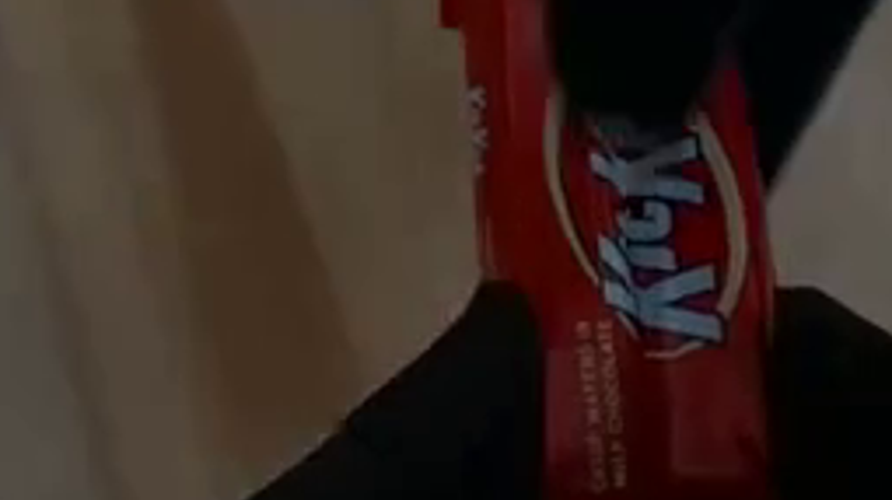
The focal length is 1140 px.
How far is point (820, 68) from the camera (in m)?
0.136
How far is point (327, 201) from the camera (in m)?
0.219
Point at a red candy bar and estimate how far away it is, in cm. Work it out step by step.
Pixel: (624, 333)
Edge pixels: (537, 313), (769, 282)
Size in the image = sqrt((769 - 537)^2 + (313 - 282)^2) = 234 px
Actual size: about 2.0 cm
Depth = focal length * actual size / size in the image = 1140 * 2.0 / 234 = 9.7 cm
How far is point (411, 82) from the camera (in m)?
0.238
